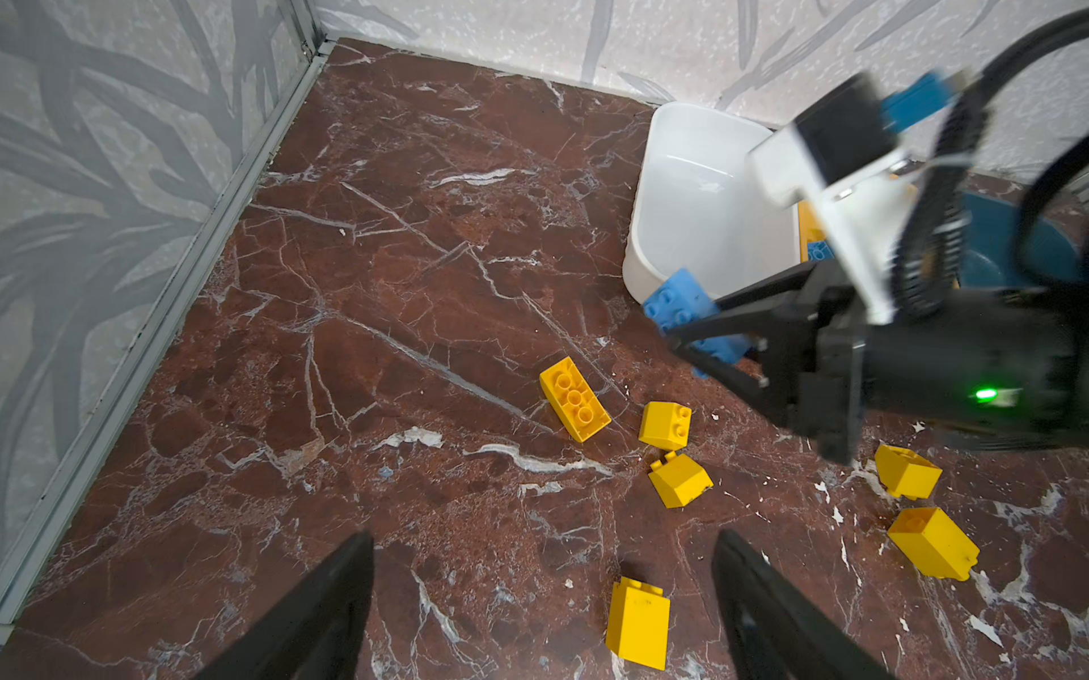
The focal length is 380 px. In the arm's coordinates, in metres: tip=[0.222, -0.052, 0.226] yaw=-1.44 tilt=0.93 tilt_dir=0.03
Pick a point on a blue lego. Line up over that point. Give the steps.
Blue lego: at (678, 298)
Spot straight below the gripper: (498, 546)
Offset right in the picture ≈ 0.102 m
Offset up in the picture ≈ 0.133 m
Picture right, in the arm's axes = (cos(yaw), sin(yaw)) = (cos(-1.44), sin(-1.44)) = (0.130, -0.991)
Picture up, in the arm's axes = (-sin(yaw), cos(yaw)) = (0.991, 0.130)
Move = offset right · picture right + offset up · picture up = 0.102 · (0.130, -0.991) + 0.133 · (0.991, 0.130) = (0.145, -0.084) m
Goal = tip + move = (0.222, -0.052) + (0.145, -0.084) = (0.367, -0.136) m
Length of the move = √(0.145² + (-0.084)²) = 0.168 m
Lined up to begin with (within 0.02 m)? 0.168 ≥ 0.02, so no
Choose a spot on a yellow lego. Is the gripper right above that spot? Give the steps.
Yellow lego: at (640, 624)
Spot straight below the gripper: (498, 546)
Offset right in the picture ≈ 0.095 m
Offset up in the picture ≈ -0.044 m
Picture right, in the arm's axes = (cos(yaw), sin(yaw)) = (cos(-1.44), sin(-1.44)) = (0.130, -0.991)
Picture up, in the arm's axes = (-sin(yaw), cos(yaw)) = (0.991, 0.130)
Move = offset right · picture right + offset up · picture up = 0.095 · (0.130, -0.991) + (-0.044) · (0.991, 0.130) = (-0.031, -0.100) m
Goal = tip + move = (0.222, -0.052) + (-0.031, -0.100) = (0.191, -0.152) m
Length of the move = √((-0.031)² + (-0.100)²) = 0.105 m
Lined up (within 0.02 m)? 0.105 ≥ 0.02, so no
